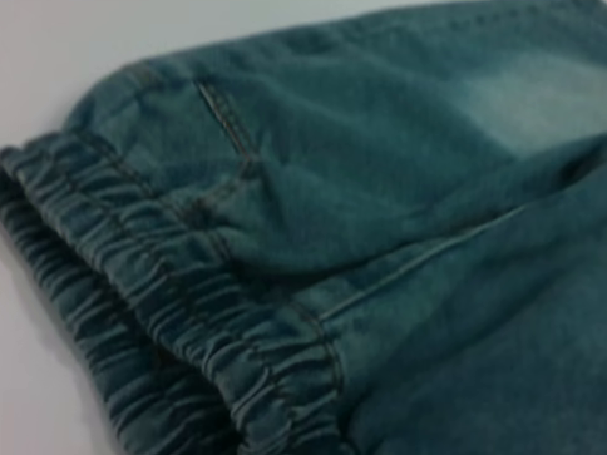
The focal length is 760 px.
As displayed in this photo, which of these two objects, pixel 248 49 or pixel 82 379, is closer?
pixel 82 379

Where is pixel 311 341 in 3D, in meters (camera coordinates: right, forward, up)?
(0.003, 0.268, -0.040)

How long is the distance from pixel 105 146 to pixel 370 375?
0.14 m

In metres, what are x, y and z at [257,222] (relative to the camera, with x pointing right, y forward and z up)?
(-0.018, 0.306, 0.002)

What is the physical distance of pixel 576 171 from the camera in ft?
1.29

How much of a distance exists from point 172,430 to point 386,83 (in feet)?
0.84

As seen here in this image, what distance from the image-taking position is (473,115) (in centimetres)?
44.2

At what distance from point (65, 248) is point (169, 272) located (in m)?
0.04

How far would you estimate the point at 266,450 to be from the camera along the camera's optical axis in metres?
0.24

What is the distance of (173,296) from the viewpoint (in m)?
0.27

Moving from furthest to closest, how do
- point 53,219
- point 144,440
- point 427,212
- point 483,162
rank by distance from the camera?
1. point 483,162
2. point 427,212
3. point 53,219
4. point 144,440

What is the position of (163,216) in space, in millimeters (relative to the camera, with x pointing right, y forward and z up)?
(-54, 294, 4)

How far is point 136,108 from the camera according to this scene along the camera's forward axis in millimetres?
345

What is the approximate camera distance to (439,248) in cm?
32.6

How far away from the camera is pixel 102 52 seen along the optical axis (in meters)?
0.39

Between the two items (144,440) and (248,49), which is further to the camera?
(248,49)

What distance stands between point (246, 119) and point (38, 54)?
10.8 centimetres

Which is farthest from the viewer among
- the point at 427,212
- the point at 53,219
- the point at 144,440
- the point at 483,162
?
the point at 483,162

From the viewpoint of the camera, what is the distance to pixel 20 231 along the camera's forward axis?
0.944 feet

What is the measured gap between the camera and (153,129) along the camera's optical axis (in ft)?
1.12

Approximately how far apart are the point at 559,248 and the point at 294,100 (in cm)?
15.0

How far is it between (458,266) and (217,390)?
123 mm

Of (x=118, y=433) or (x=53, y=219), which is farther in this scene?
(x=53, y=219)
